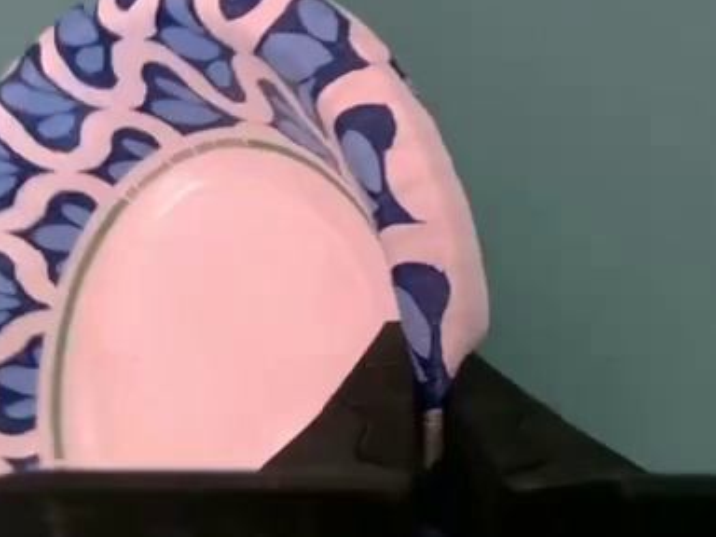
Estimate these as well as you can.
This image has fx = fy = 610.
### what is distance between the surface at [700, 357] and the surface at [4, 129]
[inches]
Roughly 7.2 inches in a straight line.

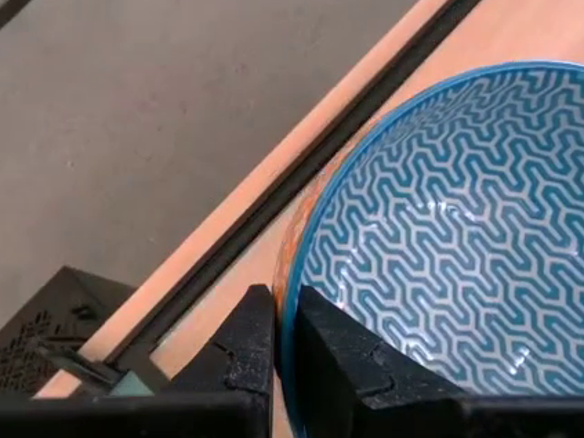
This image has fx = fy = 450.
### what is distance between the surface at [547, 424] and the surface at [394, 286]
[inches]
Roughly 3.9 inches in a straight line.

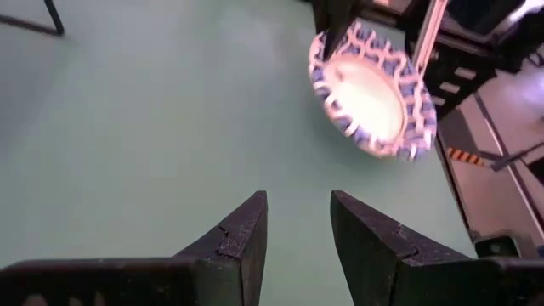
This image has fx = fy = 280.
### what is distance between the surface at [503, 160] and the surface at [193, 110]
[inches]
Roughly 99.6 inches in a straight line.

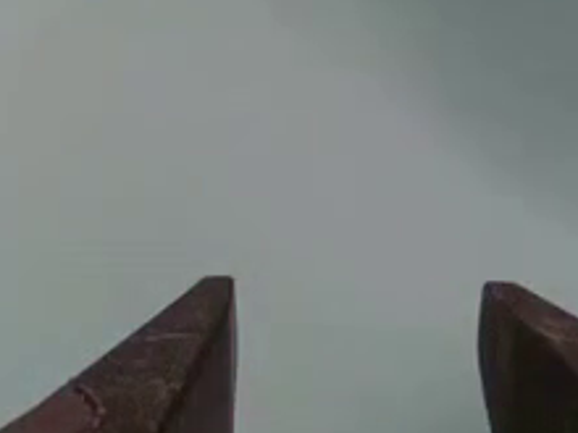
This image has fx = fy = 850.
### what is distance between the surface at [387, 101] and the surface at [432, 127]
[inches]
Roughly 0.9 inches in a straight line.

